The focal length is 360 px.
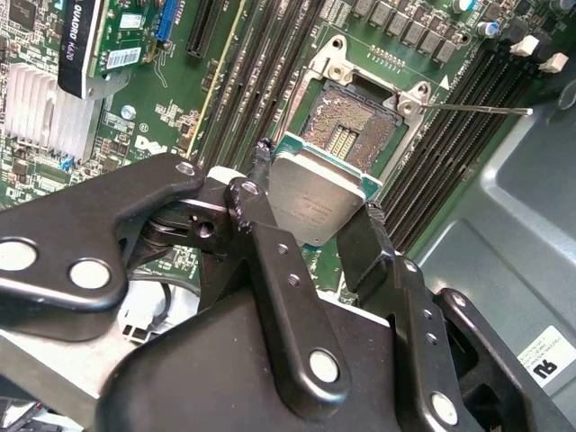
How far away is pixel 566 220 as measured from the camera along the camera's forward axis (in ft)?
0.547

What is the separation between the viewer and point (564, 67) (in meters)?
0.194

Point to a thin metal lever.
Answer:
(477, 110)

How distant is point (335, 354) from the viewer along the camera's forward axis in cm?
6.6

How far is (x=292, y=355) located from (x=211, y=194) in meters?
0.062

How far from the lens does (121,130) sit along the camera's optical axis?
0.209 m

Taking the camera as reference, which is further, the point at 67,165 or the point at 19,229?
the point at 67,165

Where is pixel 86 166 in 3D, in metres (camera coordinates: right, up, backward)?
(-0.124, 0.029, -0.219)

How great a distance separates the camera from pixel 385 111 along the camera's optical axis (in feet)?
0.670

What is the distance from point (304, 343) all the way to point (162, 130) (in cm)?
17.9

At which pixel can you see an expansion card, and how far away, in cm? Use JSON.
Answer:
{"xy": [91, 37], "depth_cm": 12.4}

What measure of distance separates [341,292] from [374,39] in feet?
0.567

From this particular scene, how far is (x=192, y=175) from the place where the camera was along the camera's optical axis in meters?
0.103

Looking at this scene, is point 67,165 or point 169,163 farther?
point 67,165

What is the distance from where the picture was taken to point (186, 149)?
21.5cm

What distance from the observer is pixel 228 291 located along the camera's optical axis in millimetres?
95

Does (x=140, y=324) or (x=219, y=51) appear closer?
(x=219, y=51)

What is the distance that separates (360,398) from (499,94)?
0.202 metres

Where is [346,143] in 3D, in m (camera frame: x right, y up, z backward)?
(0.036, 0.043, -0.215)

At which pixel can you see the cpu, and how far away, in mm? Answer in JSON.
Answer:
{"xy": [310, 207], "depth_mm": 149}
